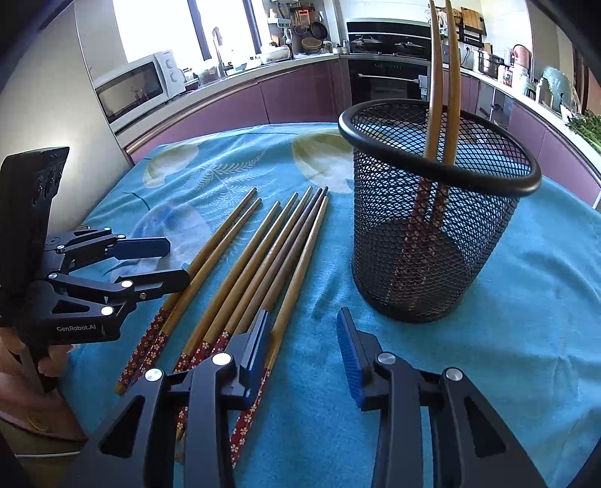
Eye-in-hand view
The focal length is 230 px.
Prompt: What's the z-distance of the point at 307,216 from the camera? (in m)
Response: 0.187

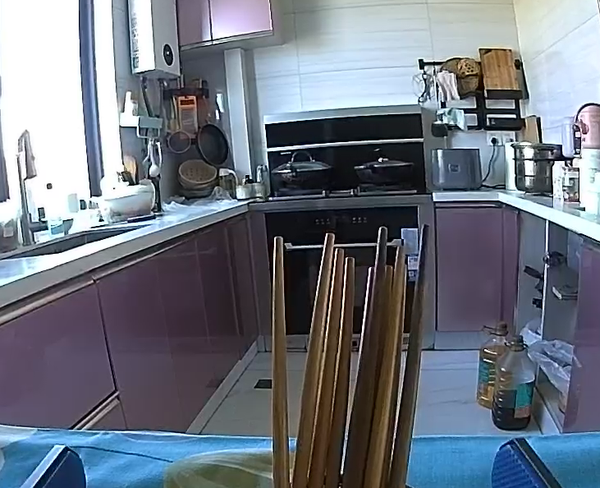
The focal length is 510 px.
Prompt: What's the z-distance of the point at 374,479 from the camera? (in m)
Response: 0.198

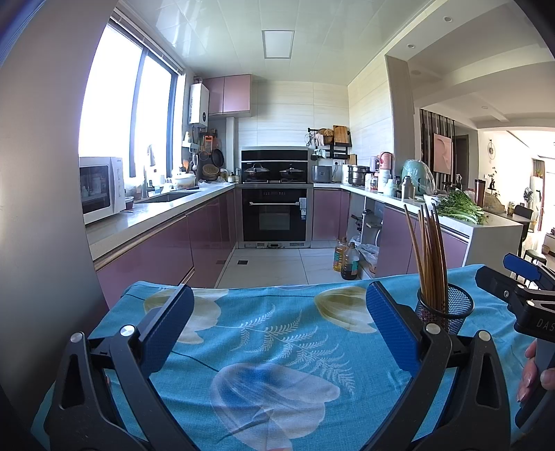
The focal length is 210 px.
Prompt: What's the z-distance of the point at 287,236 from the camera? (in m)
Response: 2.632

